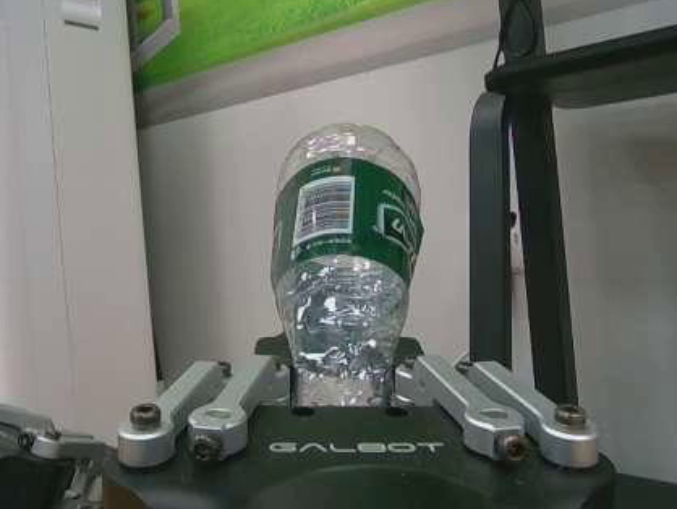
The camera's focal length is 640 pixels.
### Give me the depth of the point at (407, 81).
Around 1008 mm.

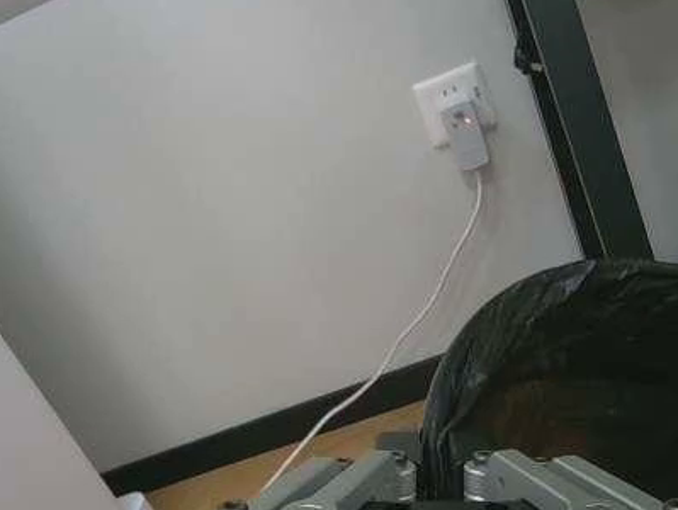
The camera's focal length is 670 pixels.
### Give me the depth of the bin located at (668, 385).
Around 303 mm.

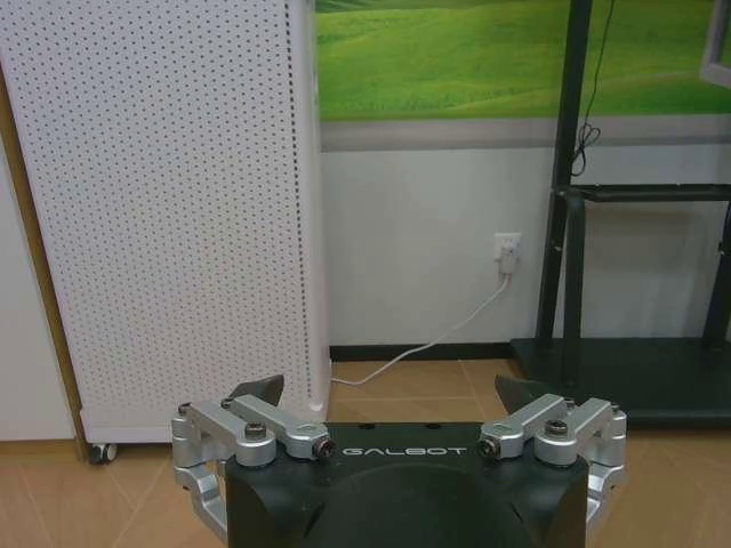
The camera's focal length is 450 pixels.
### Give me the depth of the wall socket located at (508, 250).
Around 1381 mm.

